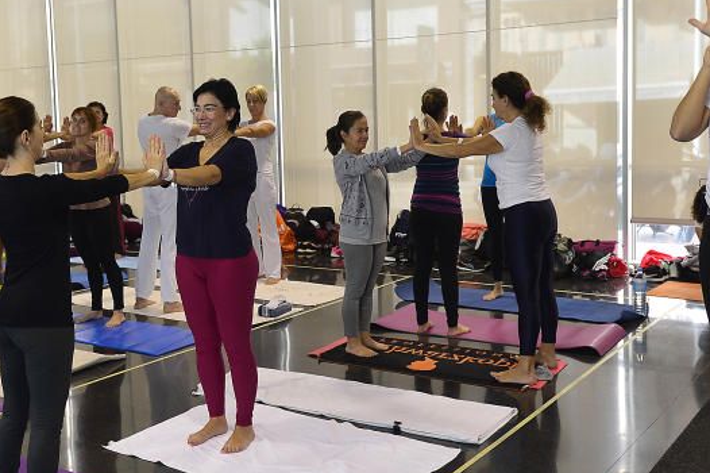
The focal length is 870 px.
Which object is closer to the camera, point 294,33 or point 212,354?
point 212,354

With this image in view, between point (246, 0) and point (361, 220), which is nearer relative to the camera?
point (361, 220)

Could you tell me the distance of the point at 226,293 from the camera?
3.65 m

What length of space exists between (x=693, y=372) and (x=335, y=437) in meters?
2.15

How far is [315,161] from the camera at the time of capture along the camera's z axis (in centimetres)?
956

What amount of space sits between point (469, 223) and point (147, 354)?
4.24 meters

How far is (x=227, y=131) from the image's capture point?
3.75 meters

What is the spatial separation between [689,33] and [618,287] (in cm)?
221

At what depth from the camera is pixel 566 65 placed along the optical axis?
7945 mm

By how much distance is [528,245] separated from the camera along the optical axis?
181 inches

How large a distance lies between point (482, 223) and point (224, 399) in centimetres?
515

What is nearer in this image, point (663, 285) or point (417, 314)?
point (417, 314)

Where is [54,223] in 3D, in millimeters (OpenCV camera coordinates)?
(-1011, -43, 2861)

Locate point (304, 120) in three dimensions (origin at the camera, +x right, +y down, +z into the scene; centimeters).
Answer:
(-56, -128, 953)

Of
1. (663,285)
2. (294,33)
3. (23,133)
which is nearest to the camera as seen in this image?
(23,133)

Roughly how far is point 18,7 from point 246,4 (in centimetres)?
396

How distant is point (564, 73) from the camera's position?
26.1 feet

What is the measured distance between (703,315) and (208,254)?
3.97 meters

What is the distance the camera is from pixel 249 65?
9699 millimetres

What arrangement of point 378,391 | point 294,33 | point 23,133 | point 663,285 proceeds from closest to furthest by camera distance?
point 23,133 < point 378,391 < point 663,285 < point 294,33

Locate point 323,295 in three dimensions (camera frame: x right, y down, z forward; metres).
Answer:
(-0.27, 0.47, 7.15)

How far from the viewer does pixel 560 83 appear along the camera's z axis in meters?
7.99

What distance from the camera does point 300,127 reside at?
958 cm
